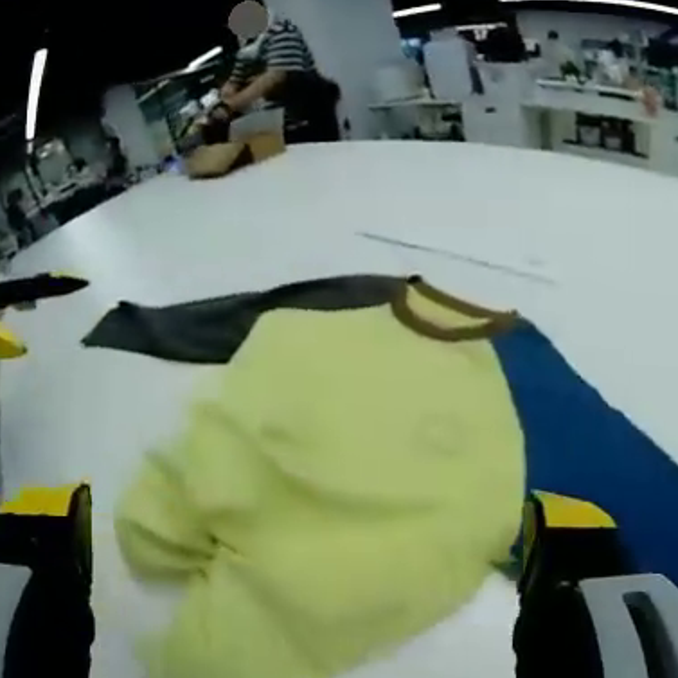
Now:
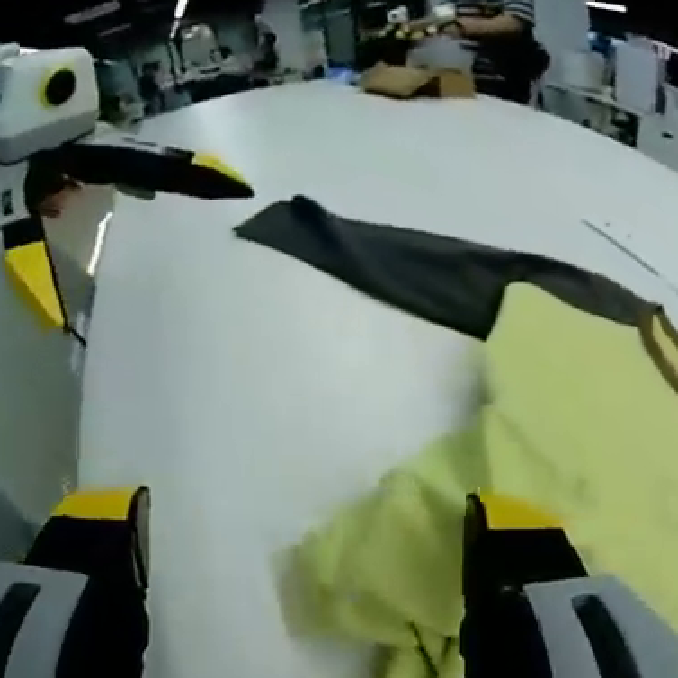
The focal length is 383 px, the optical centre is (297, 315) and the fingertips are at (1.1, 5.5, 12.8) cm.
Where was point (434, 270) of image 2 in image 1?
[218, 325]
